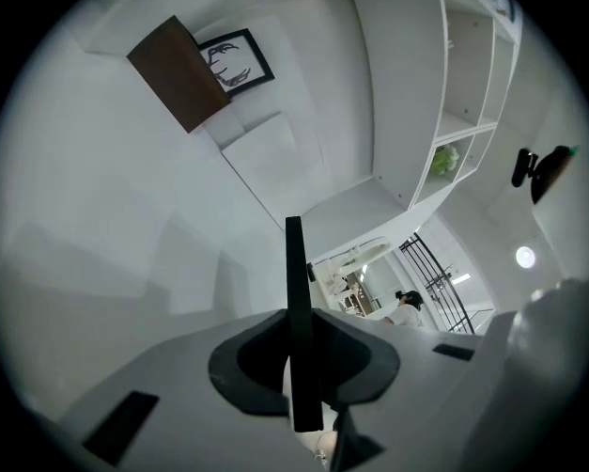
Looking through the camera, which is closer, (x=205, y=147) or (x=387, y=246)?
(x=205, y=147)

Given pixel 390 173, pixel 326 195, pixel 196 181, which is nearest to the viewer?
pixel 196 181

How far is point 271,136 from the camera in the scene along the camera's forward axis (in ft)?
1.152

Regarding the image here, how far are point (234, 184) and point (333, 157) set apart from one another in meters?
0.370

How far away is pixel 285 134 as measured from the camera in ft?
1.195

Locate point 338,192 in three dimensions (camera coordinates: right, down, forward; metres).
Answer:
(0.205, -0.204, 0.627)

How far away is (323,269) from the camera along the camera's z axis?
121.6 centimetres

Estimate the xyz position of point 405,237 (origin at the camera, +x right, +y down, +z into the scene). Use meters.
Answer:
(1.455, 0.015, 1.579)

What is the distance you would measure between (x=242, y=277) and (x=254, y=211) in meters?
0.235

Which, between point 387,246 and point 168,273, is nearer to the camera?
point 168,273

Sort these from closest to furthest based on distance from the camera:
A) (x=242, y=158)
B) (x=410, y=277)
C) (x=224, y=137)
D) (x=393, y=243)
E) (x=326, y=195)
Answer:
(x=224, y=137) < (x=242, y=158) < (x=326, y=195) < (x=393, y=243) < (x=410, y=277)

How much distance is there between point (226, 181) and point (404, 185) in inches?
22.68

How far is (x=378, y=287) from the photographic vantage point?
4001 mm

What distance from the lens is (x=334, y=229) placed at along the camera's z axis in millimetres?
552

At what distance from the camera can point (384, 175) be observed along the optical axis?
0.514 m

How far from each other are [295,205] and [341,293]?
1424 mm

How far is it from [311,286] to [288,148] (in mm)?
946

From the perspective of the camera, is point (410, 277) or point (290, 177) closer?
point (290, 177)

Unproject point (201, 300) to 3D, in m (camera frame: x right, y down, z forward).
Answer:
(-0.085, 0.059, 0.110)

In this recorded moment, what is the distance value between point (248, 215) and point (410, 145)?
51.0 centimetres

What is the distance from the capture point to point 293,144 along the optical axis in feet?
1.297

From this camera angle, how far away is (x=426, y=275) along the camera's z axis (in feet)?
9.759

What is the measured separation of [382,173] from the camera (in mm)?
519
